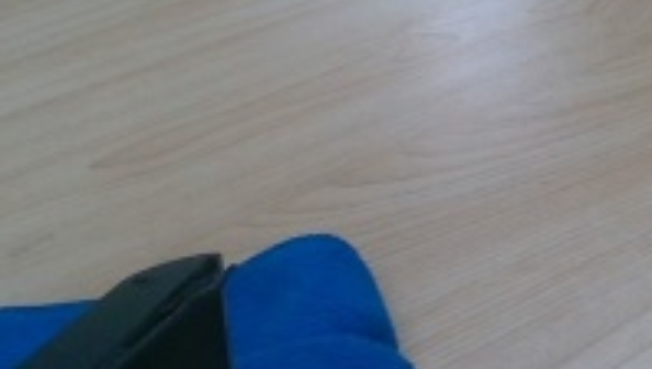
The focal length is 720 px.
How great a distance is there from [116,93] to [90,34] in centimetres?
4.5

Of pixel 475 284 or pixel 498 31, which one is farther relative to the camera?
pixel 498 31

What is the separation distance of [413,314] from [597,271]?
6.3 centimetres

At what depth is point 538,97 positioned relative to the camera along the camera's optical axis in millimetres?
283

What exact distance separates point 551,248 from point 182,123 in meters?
0.151

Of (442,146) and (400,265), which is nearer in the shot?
(400,265)

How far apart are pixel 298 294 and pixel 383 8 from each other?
0.175 m

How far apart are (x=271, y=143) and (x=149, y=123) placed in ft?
0.163

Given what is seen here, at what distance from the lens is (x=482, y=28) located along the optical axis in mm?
318

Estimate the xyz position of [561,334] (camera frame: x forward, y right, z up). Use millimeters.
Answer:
(210, 72, -46)

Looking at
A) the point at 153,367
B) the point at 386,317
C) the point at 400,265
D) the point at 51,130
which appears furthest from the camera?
the point at 51,130

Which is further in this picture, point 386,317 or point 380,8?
point 380,8

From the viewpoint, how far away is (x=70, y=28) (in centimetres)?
34.5

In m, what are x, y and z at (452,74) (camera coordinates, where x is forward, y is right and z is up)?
(0.298, 0.053, 0.046)

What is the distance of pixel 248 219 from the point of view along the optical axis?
0.844 feet

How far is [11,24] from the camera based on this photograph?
1.153ft

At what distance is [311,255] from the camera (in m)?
0.216

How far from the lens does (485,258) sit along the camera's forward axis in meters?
0.233

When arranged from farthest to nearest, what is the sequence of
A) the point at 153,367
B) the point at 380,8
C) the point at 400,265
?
the point at 380,8 → the point at 400,265 → the point at 153,367

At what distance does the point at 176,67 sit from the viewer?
319 millimetres

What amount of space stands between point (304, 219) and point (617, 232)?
0.109 meters

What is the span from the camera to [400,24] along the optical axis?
32.5cm

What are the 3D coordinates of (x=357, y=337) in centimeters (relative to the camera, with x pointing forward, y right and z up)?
(18.7, 0.8, -4.0)
